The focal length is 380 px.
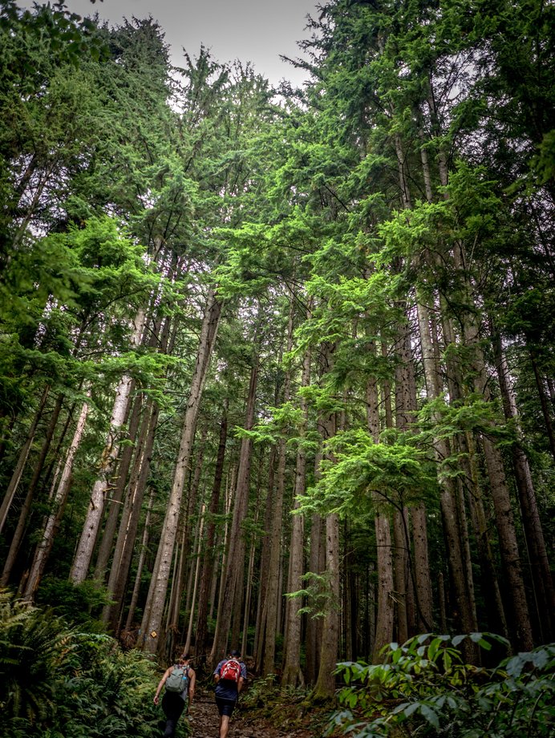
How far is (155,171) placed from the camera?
43.9ft

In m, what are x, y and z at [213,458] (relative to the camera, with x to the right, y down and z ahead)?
(-4.05, 5.70, 24.42)

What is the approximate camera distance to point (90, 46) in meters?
3.13

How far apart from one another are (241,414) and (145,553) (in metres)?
12.8

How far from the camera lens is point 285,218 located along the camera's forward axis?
13852 mm

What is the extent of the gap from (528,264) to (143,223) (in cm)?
1223

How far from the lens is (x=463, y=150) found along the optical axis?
39.4 ft

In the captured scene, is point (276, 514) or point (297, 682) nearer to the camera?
point (297, 682)

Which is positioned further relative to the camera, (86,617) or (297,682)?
(297,682)

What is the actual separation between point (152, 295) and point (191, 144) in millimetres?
7707

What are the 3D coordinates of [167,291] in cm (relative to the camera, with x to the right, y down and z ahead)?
(-320, -226, 1116)

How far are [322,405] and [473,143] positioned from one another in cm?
936

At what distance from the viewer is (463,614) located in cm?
873

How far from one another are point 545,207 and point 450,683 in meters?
11.4

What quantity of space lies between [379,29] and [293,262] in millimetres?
7621

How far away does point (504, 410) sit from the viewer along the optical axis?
1441 cm

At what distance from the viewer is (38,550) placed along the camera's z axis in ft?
31.9

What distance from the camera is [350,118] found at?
516 inches

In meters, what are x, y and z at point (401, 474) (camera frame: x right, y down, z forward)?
(2.14, 1.83, 6.64)

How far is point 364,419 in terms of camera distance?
18719 millimetres

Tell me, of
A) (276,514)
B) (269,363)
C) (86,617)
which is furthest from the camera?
(269,363)

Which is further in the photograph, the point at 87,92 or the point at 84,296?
the point at 87,92

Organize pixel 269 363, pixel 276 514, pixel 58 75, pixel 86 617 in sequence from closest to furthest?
pixel 86 617, pixel 58 75, pixel 276 514, pixel 269 363
